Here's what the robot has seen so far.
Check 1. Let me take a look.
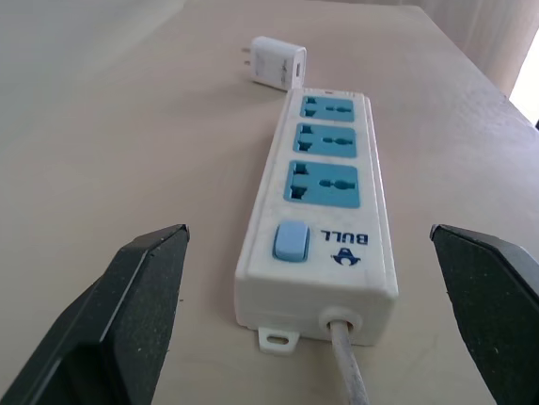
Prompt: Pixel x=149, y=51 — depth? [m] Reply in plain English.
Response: The estimated depth of pixel x=149, y=51 from the camera is 0.411m.

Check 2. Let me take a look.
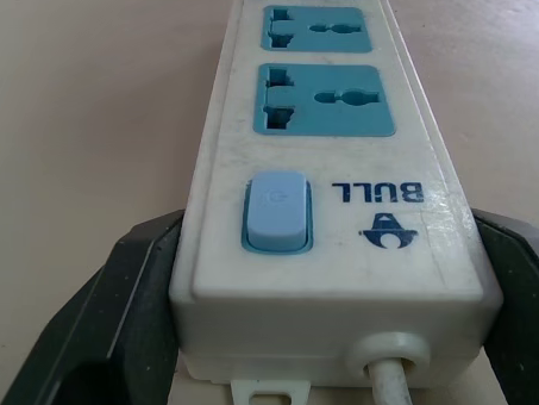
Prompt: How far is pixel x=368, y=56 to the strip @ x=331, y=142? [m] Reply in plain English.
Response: The distance from pixel x=368, y=56 to the strip @ x=331, y=142 is 0.043m.

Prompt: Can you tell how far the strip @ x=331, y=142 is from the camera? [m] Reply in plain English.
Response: The strip @ x=331, y=142 has a depth from the camera of 0.106m.

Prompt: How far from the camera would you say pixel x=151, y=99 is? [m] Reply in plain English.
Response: Seen from the camera, pixel x=151, y=99 lies at a depth of 0.176m.

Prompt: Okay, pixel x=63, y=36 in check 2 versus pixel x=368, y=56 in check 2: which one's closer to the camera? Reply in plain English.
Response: Of pixel x=63, y=36 in check 2 and pixel x=368, y=56 in check 2, the camera is closer to pixel x=368, y=56 in check 2.

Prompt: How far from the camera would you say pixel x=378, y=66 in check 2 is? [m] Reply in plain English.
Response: Pixel x=378, y=66 in check 2 lies at roughly 0.131m from the camera.

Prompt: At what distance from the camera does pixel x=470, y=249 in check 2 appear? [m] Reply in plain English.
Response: Pixel x=470, y=249 in check 2 sits 0.084m from the camera.

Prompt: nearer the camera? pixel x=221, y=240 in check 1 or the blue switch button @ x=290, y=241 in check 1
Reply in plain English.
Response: Of pixel x=221, y=240 in check 1 and the blue switch button @ x=290, y=241 in check 1, the one in front from the camera's view is the blue switch button @ x=290, y=241 in check 1.

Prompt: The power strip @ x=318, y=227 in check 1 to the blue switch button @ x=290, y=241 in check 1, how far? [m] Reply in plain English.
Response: From the power strip @ x=318, y=227 in check 1 to the blue switch button @ x=290, y=241 in check 1 it is 0.016m.

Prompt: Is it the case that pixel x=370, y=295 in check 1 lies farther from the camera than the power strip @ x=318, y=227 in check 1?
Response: No

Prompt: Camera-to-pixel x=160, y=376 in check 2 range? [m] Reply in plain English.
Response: Relative to the camera, pixel x=160, y=376 in check 2 sits at a depth of 0.077m.

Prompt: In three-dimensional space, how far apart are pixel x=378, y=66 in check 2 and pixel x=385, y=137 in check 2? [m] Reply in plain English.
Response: From pixel x=378, y=66 in check 2 to pixel x=385, y=137 in check 2 it is 0.033m.

